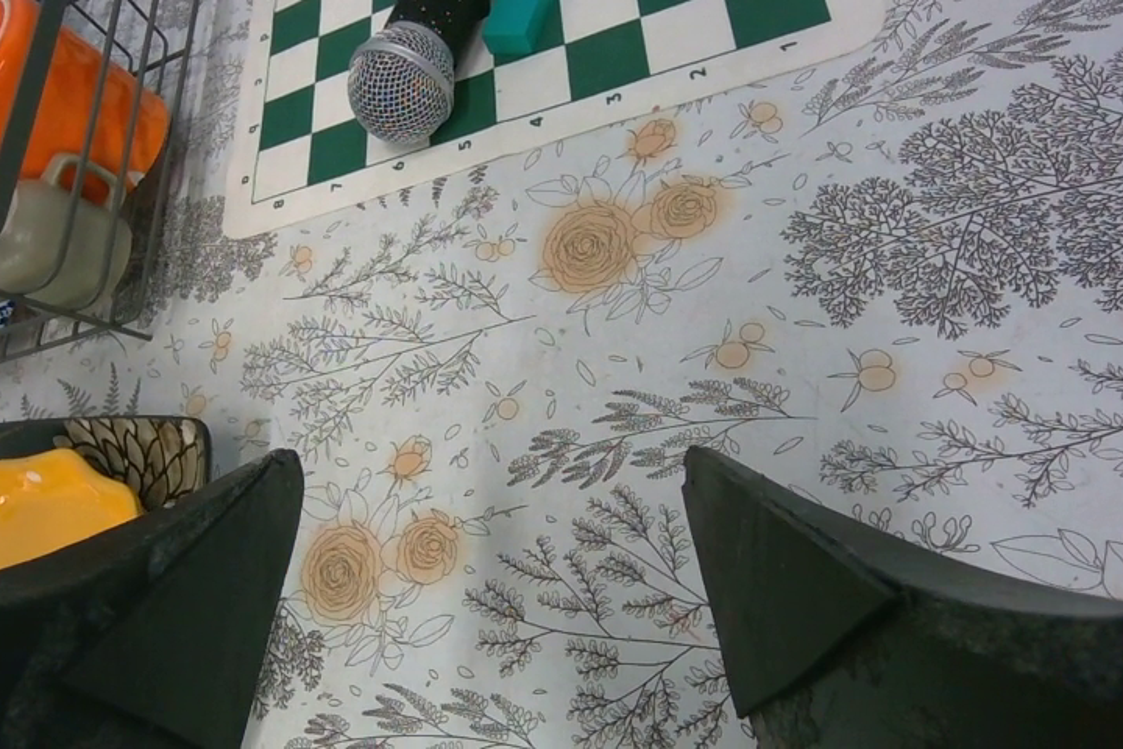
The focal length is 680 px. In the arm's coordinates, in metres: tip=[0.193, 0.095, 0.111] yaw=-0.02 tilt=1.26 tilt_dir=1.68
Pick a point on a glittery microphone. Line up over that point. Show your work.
Glittery microphone: pixel (403, 63)
Going straight down, the gripper lands at: (611, 532)
Error right in the image: about -0.069 m
Error up in the image: about 0.205 m
Image right, in the arm's axes = (cos(yaw), sin(yaw)) = (cos(-0.02), sin(-0.02)) = (1.000, -0.020)
Image up, in the arm's axes = (-sin(yaw), cos(yaw)) = (0.020, 1.000)
Move = error right * image right + error up * image up = -0.069 * (1.000, -0.020) + 0.205 * (0.020, 1.000) = (-0.065, 0.206) m
New position = tip + move = (0.193, 0.095) + (-0.065, 0.206) = (0.128, 0.301) m
Length of the move = sqrt((-0.065)^2 + 0.206^2) = 0.216 m
Lined up to begin with (within 0.02 m)? 0.216 >= 0.02, so no
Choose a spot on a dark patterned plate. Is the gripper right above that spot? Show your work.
Dark patterned plate: pixel (145, 451)
Going straight down, the gripper lands at: (611, 532)
Error right in the image: about -0.201 m
Error up in the image: about 0.043 m
Image right, in the arm's axes = (cos(yaw), sin(yaw)) = (cos(-0.02), sin(-0.02)) = (1.000, -0.020)
Image up, in the arm's axes = (-sin(yaw), cos(yaw)) = (0.020, 1.000)
Move = error right * image right + error up * image up = -0.201 * (1.000, -0.020) + 0.043 * (0.020, 1.000) = (-0.200, 0.047) m
New position = tip + move = (0.193, 0.095) + (-0.200, 0.047) = (-0.007, 0.142) m
Length of the move = sqrt((-0.200)^2 + 0.047^2) = 0.205 m
Lined up (within 0.02 m)? 0.205 >= 0.02, so no
